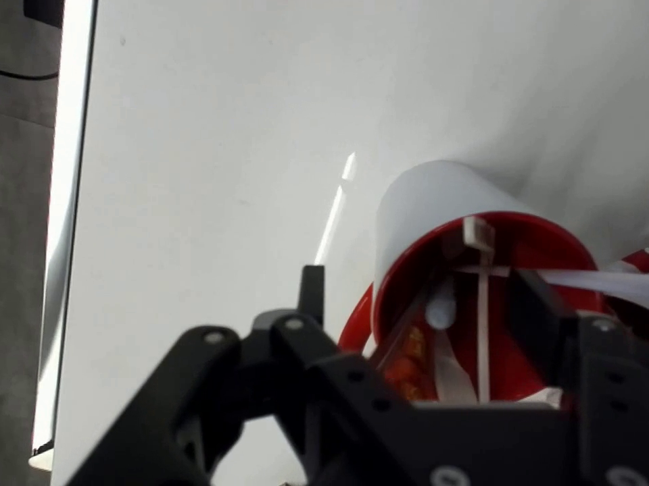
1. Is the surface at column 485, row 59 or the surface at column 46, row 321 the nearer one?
the surface at column 485, row 59
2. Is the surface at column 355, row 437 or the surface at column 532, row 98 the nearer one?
the surface at column 355, row 437
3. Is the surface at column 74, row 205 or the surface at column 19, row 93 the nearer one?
the surface at column 74, row 205
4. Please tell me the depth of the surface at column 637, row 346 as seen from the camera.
4.8 in
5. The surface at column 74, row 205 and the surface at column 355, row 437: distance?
12.1 in
